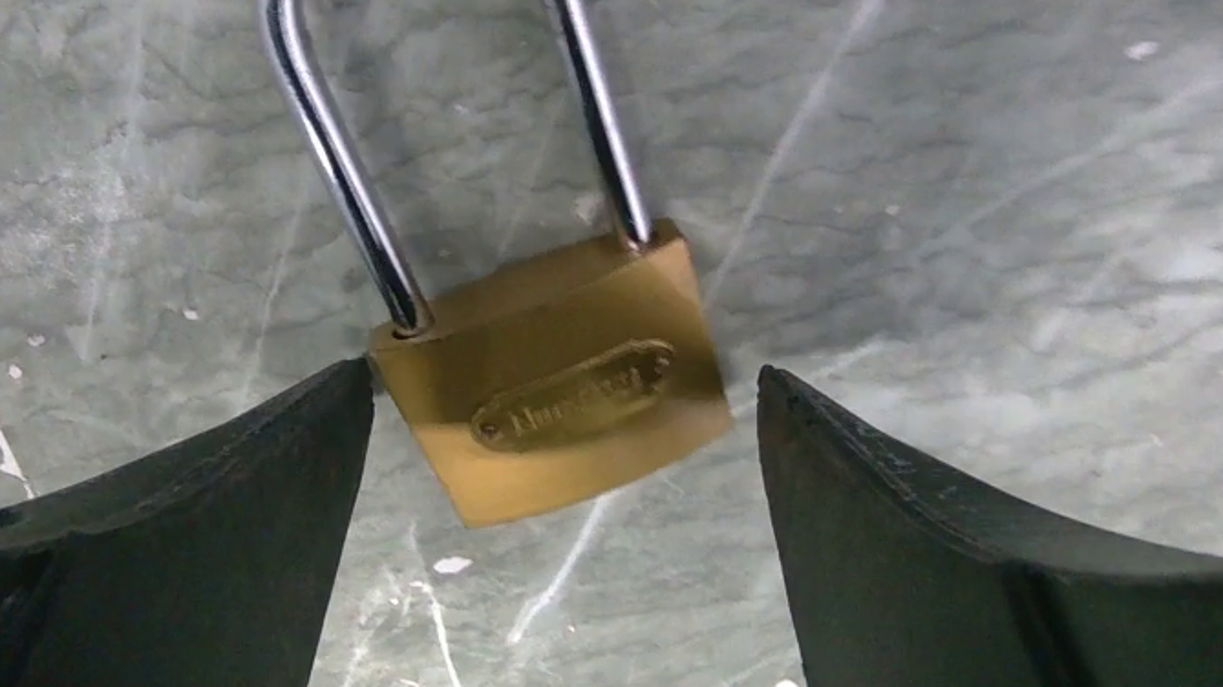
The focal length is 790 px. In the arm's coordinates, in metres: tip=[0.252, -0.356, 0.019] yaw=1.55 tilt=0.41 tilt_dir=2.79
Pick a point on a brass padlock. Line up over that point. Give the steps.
Brass padlock: at (549, 373)
Where the gripper would land: (561, 380)
Offset right in the picture ≈ -0.002 m
Offset up in the picture ≈ 0.008 m
Picture right, in the arm's axes = (cos(yaw), sin(yaw)) = (cos(1.55), sin(1.55)) = (0.021, 1.000)
Picture up, in the arm's axes = (-sin(yaw), cos(yaw)) = (-1.000, 0.021)
Move = offset right · picture right + offset up · picture up = -0.002 · (0.021, 1.000) + 0.008 · (-1.000, 0.021) = (-0.008, -0.002) m
Target = tip + move = (0.252, -0.356) + (-0.008, -0.002) = (0.244, -0.358) m
Distance to move = √((-0.008)² + (-0.002)²) = 0.008 m
Lined up before the move (within 0.02 m)? 0.008 < 0.02, so yes
